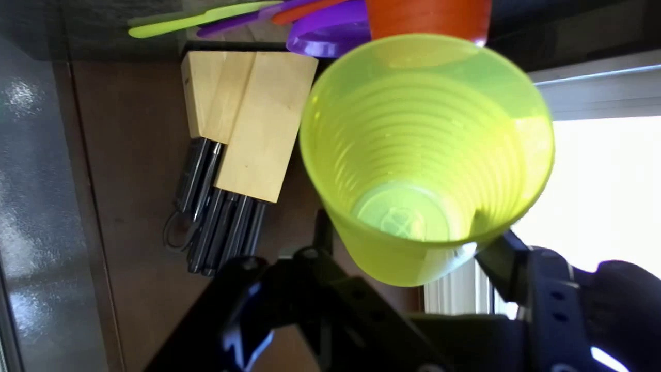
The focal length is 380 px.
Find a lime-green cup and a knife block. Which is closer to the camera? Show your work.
Lime-green cup: at (427, 130), depth ≈ 16.4 cm
Knife block: at (246, 87), depth ≈ 52.9 cm
Depths: 16.4 < 52.9
Closer: lime-green cup
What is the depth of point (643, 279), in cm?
10.8
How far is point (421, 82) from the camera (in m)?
0.147
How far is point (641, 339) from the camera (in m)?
0.108
